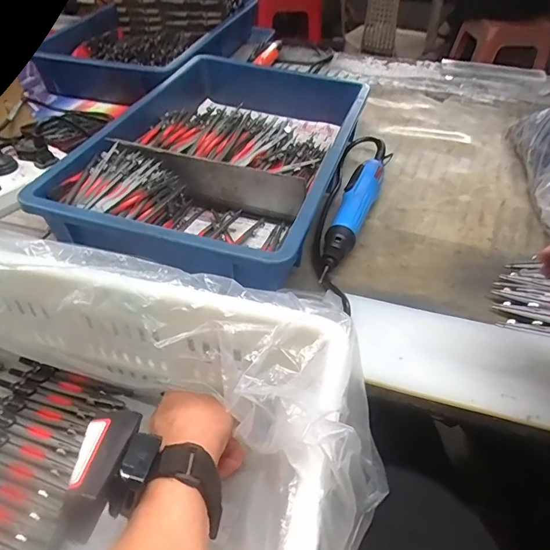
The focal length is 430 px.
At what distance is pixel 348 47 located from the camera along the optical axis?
208.0 centimetres

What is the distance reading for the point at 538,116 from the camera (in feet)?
2.105

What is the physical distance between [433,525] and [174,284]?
0.319m

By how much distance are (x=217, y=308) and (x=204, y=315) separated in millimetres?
14

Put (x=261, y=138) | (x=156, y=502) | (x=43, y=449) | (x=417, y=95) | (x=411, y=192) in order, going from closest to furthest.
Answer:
(x=156, y=502)
(x=43, y=449)
(x=261, y=138)
(x=411, y=192)
(x=417, y=95)

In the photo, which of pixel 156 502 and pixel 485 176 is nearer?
pixel 156 502

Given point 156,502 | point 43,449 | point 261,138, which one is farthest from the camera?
point 261,138

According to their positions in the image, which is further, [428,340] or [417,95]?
[417,95]

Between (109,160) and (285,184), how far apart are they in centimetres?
19.9

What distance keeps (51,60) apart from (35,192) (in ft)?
1.503

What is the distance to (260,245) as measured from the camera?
0.496m

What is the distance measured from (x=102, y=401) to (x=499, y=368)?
362mm

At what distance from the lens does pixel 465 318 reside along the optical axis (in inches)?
16.47

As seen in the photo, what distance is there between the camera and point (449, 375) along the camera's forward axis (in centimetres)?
37.2

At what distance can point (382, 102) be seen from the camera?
0.786 m

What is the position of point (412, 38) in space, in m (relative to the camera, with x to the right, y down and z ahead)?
(0.709, -1.219, 2.215)

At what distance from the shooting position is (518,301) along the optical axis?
42.9 cm

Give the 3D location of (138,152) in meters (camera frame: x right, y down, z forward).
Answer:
(-0.160, -0.145, 0.508)

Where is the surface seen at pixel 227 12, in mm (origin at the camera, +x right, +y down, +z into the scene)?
(-100, -558, 915)

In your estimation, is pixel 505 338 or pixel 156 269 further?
pixel 505 338

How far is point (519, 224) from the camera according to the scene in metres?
0.537

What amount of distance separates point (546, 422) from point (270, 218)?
34.4cm

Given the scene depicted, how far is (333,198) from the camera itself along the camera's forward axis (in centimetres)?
57.2
